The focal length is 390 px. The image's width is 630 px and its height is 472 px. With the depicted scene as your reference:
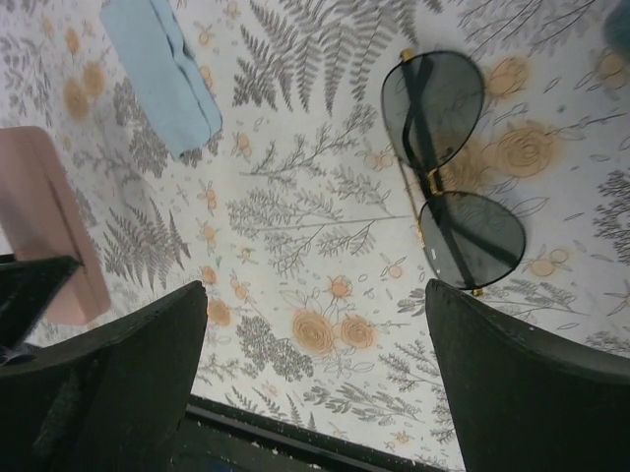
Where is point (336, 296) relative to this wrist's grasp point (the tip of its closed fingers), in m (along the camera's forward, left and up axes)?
(0.150, -0.015, -0.024)

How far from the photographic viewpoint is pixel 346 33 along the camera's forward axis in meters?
0.232

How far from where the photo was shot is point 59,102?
395 millimetres

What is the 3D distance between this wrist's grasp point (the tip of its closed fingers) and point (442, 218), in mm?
120

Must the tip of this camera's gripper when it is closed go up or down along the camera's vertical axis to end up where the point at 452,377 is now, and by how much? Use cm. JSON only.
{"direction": "down", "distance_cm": 2.3}

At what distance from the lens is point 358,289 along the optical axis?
11.28 inches

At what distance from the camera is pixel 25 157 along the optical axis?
0.279 metres

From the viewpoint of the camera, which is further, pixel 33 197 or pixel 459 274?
pixel 33 197

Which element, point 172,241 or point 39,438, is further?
point 172,241

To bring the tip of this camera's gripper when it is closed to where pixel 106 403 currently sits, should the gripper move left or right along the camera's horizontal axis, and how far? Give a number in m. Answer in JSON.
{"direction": "left", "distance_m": 0.042}

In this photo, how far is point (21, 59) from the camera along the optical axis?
15.90 inches

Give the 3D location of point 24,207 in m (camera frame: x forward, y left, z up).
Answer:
(0.294, 0.227, 0.025)

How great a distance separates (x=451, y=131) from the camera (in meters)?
0.218

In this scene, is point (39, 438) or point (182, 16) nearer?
point (39, 438)

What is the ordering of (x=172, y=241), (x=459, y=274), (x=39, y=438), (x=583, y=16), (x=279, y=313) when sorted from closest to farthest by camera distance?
(x=39, y=438) < (x=583, y=16) < (x=459, y=274) < (x=279, y=313) < (x=172, y=241)

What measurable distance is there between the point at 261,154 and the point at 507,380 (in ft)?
0.796

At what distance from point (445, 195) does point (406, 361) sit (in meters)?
0.130

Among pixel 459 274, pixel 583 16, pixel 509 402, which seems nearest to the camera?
pixel 509 402

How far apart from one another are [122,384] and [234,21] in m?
0.259

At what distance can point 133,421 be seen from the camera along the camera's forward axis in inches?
3.52

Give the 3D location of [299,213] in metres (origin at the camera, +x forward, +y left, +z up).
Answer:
(0.291, 0.014, 0.020)

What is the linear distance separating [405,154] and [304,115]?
75mm

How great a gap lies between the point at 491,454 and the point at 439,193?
0.161 m

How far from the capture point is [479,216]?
0.736 feet

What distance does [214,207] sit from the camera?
33.4 cm

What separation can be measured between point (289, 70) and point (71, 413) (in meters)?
0.240

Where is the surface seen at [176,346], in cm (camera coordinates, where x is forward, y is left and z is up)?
(11.5, 4.3, -3.2)
